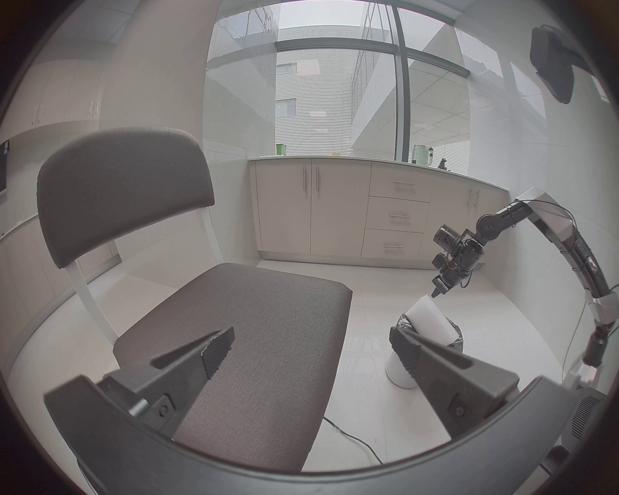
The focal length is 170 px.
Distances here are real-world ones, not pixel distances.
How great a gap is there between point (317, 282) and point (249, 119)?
1.108 metres

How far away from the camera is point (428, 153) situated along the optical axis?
1077 mm

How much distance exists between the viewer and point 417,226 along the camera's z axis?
1049 millimetres

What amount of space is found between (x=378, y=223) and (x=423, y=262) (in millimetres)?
556

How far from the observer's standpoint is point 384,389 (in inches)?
18.37

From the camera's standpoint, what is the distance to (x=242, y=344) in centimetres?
21.0

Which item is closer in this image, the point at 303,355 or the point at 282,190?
the point at 303,355

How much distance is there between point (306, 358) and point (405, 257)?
1.211 meters

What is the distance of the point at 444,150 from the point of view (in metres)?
1.199

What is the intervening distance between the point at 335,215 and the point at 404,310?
2.387 ft

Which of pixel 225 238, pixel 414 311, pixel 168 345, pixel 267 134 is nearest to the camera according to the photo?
pixel 168 345

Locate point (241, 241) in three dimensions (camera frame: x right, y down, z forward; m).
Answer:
(-0.428, -0.036, 1.019)

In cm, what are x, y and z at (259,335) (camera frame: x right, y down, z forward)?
(-7.3, 13.1, 22.6)

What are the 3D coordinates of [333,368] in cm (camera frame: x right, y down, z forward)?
(3.4, 16.6, 19.7)

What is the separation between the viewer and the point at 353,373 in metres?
0.543

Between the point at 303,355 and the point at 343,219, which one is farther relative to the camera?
the point at 343,219

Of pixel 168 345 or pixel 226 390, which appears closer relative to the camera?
pixel 226 390

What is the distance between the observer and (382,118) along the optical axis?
117.9 cm

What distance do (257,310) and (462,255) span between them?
462 mm

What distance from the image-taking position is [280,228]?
1.178 meters

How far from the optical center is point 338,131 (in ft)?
4.393

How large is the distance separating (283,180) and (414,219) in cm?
92.4

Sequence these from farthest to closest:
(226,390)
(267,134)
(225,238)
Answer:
(267,134)
(225,238)
(226,390)
